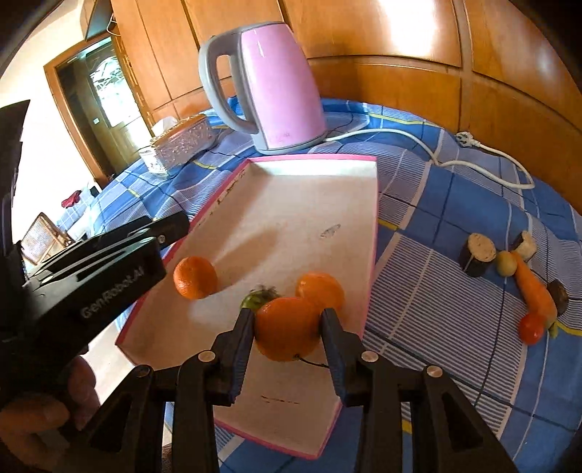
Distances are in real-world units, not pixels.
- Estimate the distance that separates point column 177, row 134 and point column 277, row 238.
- approximately 39.8 centimetres
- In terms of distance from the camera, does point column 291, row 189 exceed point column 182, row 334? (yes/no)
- yes
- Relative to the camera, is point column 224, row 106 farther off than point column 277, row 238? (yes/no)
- yes
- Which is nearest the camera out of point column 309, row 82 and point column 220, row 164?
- point column 309, row 82
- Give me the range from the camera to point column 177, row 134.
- approximately 41.5 centimetres
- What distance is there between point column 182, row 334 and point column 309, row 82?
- approximately 39.1 centimetres
